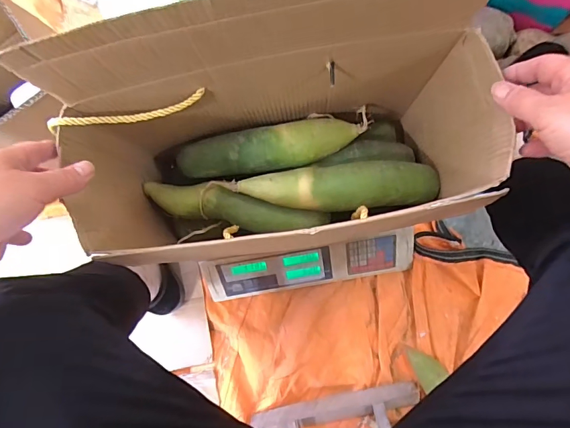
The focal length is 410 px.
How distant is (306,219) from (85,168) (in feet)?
0.815

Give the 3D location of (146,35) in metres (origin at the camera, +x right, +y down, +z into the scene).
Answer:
(-0.095, -0.122, 0.279)

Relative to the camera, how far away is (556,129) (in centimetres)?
27.8

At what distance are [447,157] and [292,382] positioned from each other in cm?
42.5

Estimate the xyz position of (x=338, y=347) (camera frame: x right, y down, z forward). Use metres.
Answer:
(0.088, 0.221, 0.670)

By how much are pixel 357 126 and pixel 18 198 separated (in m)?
0.343

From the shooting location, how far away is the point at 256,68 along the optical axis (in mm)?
368

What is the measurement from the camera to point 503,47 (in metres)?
0.651

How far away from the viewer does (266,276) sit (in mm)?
656

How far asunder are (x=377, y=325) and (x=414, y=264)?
118 mm

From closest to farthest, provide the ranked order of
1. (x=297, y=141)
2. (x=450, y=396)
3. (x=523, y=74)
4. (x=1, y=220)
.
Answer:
(x=1, y=220), (x=523, y=74), (x=450, y=396), (x=297, y=141)

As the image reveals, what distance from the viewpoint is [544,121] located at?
28.4cm

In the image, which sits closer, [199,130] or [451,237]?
[199,130]

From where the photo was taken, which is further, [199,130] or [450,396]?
[199,130]

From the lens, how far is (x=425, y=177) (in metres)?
0.472

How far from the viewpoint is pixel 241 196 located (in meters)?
0.475

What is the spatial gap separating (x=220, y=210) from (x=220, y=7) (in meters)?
0.267

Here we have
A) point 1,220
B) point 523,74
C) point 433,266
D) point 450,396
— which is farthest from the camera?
point 433,266

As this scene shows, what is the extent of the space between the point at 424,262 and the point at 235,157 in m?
0.364

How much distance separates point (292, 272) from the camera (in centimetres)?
65.8

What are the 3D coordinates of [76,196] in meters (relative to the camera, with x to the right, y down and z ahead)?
(-0.182, -0.015, 0.354)

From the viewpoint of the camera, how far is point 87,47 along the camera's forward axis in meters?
0.280

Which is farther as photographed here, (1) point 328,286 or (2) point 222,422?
(1) point 328,286
